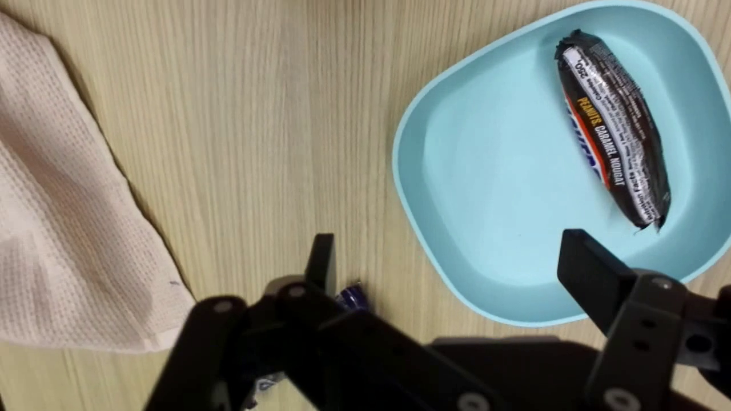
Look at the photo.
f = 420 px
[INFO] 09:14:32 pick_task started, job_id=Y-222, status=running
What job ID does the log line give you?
The job ID is Y-222.

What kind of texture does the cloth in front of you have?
The cloth has a waffle-like woven texture.

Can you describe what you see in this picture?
My black gripper is over a light wooden surface with a pale cloth on the left, a light blue tray holding a wrapped candy bar on the right, and another shiny dark wrapper partly hidden behind the gripper.

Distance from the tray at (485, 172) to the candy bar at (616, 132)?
~3.2 inches

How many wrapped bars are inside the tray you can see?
There is one wrapped bar inside the tray.

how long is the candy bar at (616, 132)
~5.1 inches

